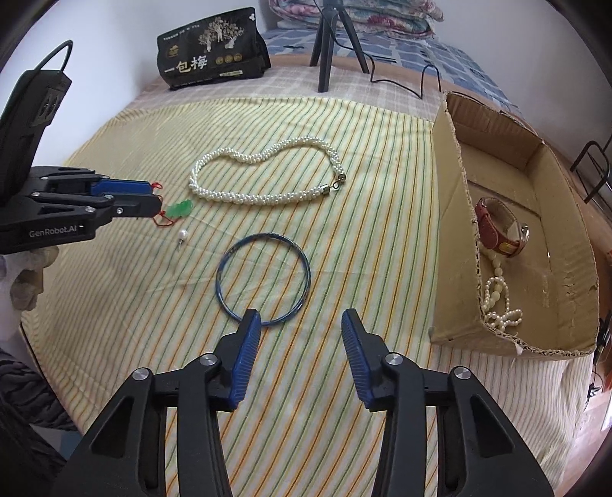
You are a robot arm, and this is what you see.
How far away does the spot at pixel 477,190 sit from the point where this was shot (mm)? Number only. 183
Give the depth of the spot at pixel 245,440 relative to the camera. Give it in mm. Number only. 114
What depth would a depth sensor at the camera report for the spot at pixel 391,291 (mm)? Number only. 153
